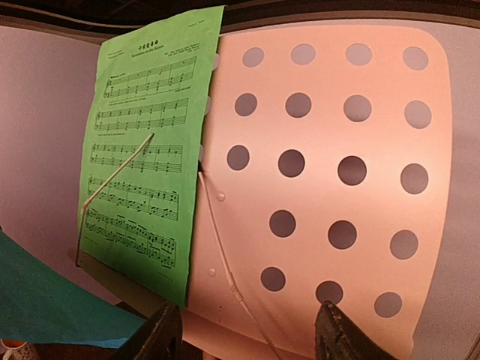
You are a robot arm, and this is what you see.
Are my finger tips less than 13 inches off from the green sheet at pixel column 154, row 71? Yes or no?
yes
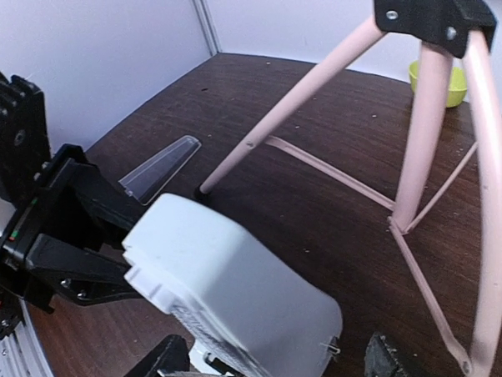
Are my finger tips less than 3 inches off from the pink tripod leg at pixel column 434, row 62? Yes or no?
no
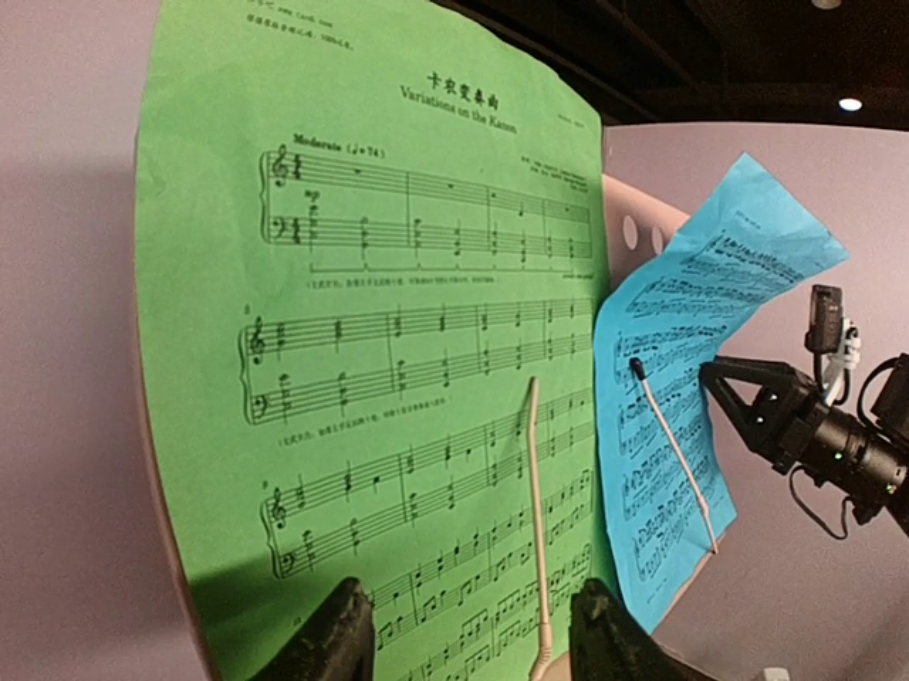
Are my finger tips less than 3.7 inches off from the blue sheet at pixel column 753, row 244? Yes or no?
no
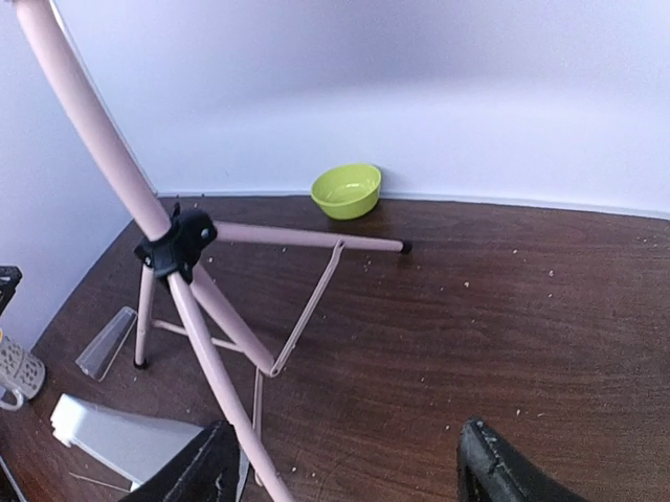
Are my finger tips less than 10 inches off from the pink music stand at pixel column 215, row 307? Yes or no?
yes
